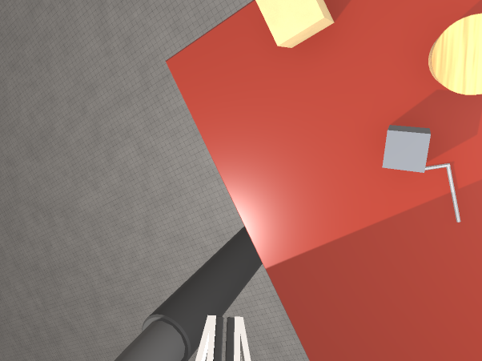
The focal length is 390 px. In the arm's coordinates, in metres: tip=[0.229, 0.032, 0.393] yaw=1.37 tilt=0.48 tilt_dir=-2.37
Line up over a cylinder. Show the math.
Cylinder: at (476, 54)
Where the gripper would land: (361, 137)
Gap right in the picture ≈ 0.082 m
Gap up in the picture ≈ 0.087 m
Picture right, in the arm's axes = (cos(yaw), sin(yaw)) = (cos(1.37), sin(1.37)) = (0.199, 0.980)
Picture up, in the arm's axes = (-sin(yaw), cos(yaw)) = (-0.980, 0.199)
Move = gap right × picture right + gap up × picture up = 0.082 × (0.199, 0.980) + 0.087 × (-0.980, 0.199) = (-0.069, 0.098) m
Target = tip + move = (0.229, 0.032) + (-0.069, 0.098) = (0.160, 0.130) m
Length of the move = √((-0.069)² + 0.098²) = 0.120 m
Lined up before moving (within 0.02 m)? 0.120 ≥ 0.02, so no
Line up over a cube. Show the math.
Cube: at (407, 148)
Where the gripper would land: (361, 137)
Gap right in the picture ≈ 0.046 m
Gap up in the picture ≈ 0.001 m
Picture right, in the arm's axes = (cos(yaw), sin(yaw)) = (cos(1.37), sin(1.37)) = (0.199, 0.980)
Picture up, in the arm's axes = (-sin(yaw), cos(yaw)) = (-0.980, 0.199)
Move = gap right × picture right + gap up × picture up = 0.046 × (0.199, 0.980) + 0.001 × (-0.980, 0.199) = (0.008, 0.045) m
Target = tip + move = (0.229, 0.032) + (0.008, 0.045) = (0.237, 0.077) m
Length of the move = √(0.008² + 0.045²) = 0.046 m
Lined up before moving (within 0.02 m)? 0.046 ≥ 0.02, so no
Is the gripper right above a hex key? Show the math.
Hex key: at (451, 186)
Where the gripper would land: (361, 137)
Gap right in the picture ≈ 0.093 m
Gap up in the picture ≈ -0.039 m
Picture right, in the arm's axes = (cos(yaw), sin(yaw)) = (cos(1.37), sin(1.37)) = (0.199, 0.980)
Picture up, in the arm's axes = (-sin(yaw), cos(yaw)) = (-0.980, 0.199)
Move = gap right × picture right + gap up × picture up = 0.093 × (0.199, 0.980) + (-0.039) × (-0.980, 0.199) = (0.057, 0.083) m
Target = tip + move = (0.229, 0.032) + (0.057, 0.083) = (0.286, 0.115) m
Length of the move = √(0.057² + 0.083²) = 0.101 m
Lined up (within 0.02 m)? 0.101 ≥ 0.02, so no
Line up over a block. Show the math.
Block: at (294, 10)
Where the gripper would land: (361, 137)
Gap right in the picture ≈ -0.071 m
Gap up in the picture ≈ 0.124 m
Picture right, in the arm's axes = (cos(yaw), sin(yaw)) = (cos(1.37), sin(1.37)) = (0.199, 0.980)
Picture up, in the arm's axes = (-sin(yaw), cos(yaw)) = (-0.980, 0.199)
Move = gap right × picture right + gap up × picture up = -0.071 × (0.199, 0.980) + 0.124 × (-0.980, 0.199) = (-0.136, -0.045) m
Target = tip + move = (0.229, 0.032) + (-0.136, -0.045) = (0.093, -0.013) m
Length of the move = √((-0.136)² + (-0.045)²) = 0.143 m
Lined up before moving (within 0.02 m)? 0.143 ≥ 0.02, so no
